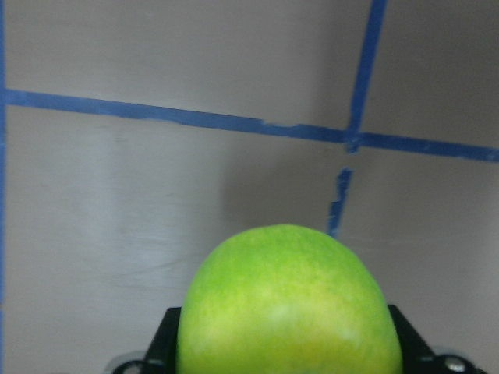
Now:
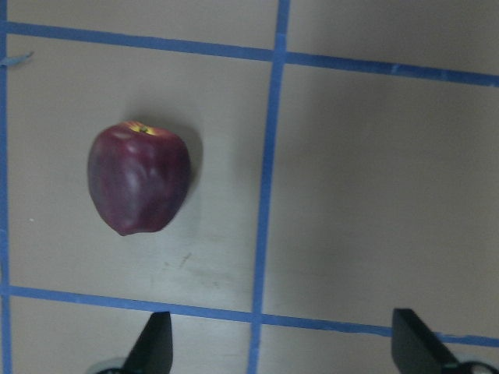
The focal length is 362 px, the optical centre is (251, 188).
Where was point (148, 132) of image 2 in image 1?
out of view
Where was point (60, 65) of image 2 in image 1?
out of view
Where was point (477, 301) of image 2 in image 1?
[310, 71]
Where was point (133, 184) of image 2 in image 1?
out of view
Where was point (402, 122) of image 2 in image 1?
out of view
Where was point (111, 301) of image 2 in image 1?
out of view
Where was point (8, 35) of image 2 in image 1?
out of view
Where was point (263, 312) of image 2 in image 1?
[6, 86]
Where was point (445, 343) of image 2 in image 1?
[269, 135]
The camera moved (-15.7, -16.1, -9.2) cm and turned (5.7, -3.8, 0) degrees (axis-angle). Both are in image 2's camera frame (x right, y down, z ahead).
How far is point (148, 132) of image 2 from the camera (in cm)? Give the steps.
Same point in image 1: out of view, so can't triangulate
Estimated depth ≈ 28.8 cm
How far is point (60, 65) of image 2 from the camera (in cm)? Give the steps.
Same point in image 1: out of view, so can't triangulate
Estimated depth ≈ 31.1 cm
